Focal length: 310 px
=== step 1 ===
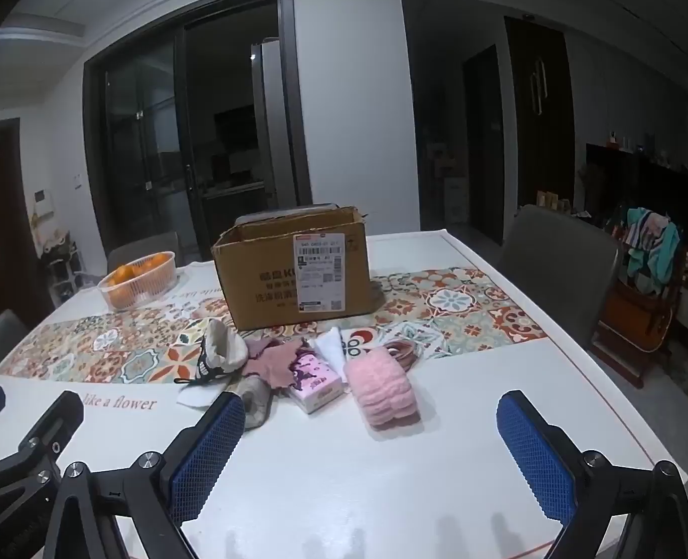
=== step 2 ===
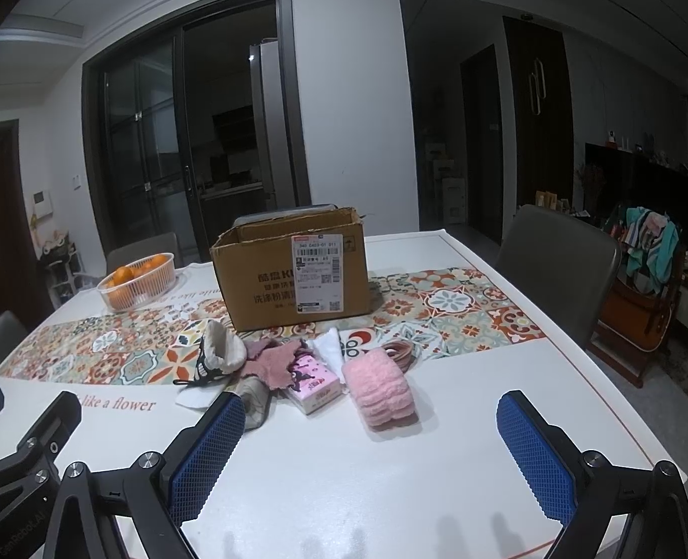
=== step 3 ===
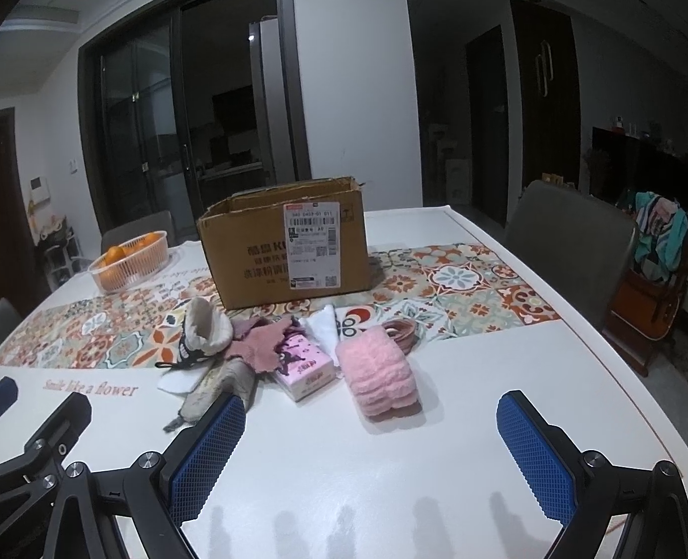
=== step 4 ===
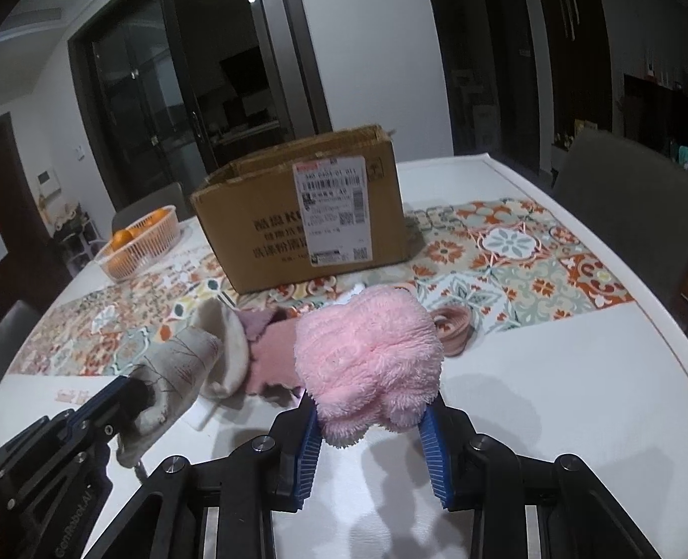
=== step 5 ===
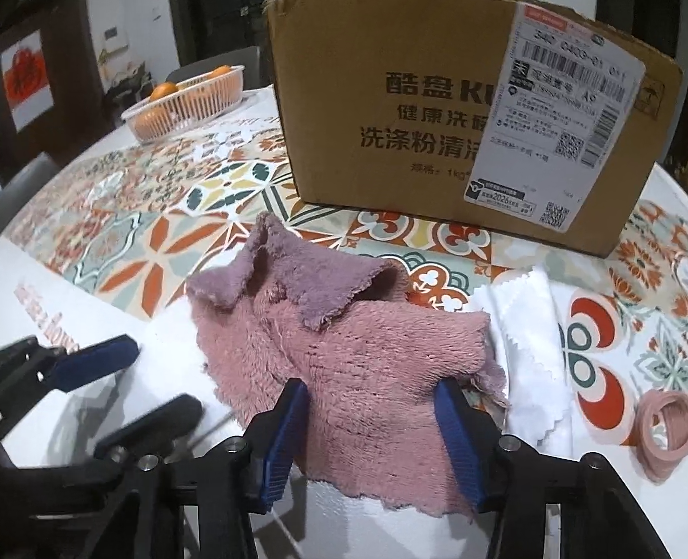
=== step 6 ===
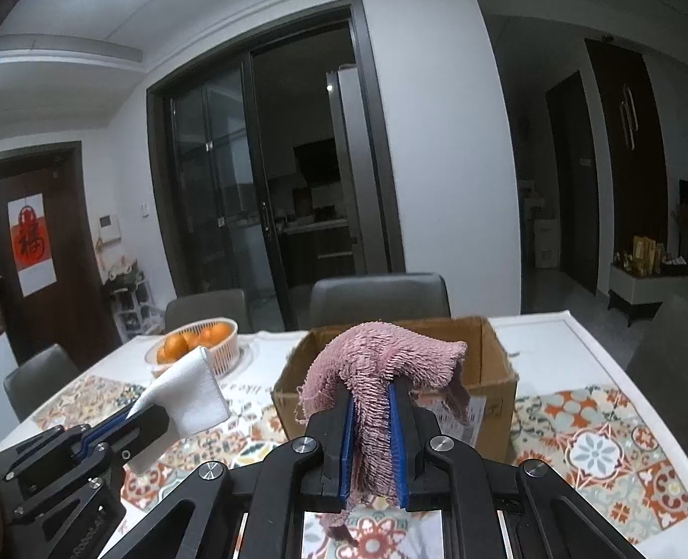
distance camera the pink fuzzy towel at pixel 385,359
0.113 m
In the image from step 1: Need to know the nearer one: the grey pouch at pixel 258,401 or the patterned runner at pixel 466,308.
The grey pouch
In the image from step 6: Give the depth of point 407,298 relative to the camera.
0.739 m
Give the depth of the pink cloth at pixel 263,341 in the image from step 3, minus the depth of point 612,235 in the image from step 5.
0.190 m
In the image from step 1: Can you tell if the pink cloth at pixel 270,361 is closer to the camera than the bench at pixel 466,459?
No
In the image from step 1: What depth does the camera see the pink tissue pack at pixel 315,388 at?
0.313 m
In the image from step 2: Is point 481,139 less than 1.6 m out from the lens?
No
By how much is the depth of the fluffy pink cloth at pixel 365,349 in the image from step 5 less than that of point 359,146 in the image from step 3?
1.393 m
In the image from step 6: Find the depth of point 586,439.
0.265 m
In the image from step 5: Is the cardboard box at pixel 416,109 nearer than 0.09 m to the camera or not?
No
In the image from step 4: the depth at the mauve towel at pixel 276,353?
0.258 m
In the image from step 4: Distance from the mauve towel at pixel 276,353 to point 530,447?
0.216 m
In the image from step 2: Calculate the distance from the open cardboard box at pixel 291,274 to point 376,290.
0.186 m
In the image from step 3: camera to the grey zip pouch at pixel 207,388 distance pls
0.279 m
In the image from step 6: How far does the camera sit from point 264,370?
0.627 m
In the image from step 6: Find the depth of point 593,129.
1.712 m
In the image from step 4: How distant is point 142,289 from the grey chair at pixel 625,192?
0.863 m
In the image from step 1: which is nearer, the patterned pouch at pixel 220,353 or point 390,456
Point 390,456
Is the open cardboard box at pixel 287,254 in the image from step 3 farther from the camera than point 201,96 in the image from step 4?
No
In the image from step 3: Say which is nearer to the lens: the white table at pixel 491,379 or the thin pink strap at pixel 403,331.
The white table
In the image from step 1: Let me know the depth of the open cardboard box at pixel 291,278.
0.458 m
